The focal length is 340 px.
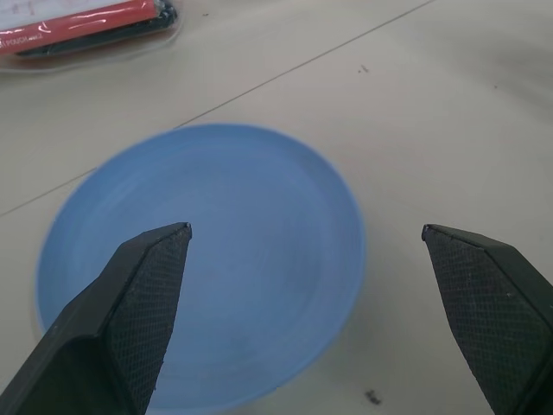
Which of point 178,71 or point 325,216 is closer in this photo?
point 325,216

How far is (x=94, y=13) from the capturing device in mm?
319

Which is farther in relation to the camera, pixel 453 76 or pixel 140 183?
pixel 453 76

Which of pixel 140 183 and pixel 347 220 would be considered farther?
pixel 140 183

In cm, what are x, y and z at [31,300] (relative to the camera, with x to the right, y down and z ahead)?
(-15.7, 5.9, 21.5)

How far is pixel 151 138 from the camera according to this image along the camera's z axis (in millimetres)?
266

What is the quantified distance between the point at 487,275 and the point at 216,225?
7.36 inches

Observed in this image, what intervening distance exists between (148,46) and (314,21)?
0.198 metres

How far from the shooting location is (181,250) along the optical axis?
0.097m

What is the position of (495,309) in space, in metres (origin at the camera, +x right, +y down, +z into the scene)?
(0.046, 0.021, 0.071)

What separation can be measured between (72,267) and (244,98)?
0.682 ft

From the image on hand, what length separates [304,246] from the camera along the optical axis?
8.66 inches

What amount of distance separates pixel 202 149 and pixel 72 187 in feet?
0.361

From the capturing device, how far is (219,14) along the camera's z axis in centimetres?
42.5

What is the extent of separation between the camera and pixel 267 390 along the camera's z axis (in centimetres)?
16.5

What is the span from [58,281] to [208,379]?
11.3 cm

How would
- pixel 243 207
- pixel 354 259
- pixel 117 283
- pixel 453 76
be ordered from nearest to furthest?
pixel 117 283 → pixel 354 259 → pixel 243 207 → pixel 453 76

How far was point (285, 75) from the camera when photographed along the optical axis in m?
0.346

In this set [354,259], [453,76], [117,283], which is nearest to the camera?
[117,283]

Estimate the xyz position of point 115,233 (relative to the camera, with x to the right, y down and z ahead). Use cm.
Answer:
(-11.3, 1.7, 23.8)

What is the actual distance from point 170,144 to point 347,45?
0.764 feet

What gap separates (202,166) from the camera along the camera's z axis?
26.8 centimetres

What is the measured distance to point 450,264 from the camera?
89mm
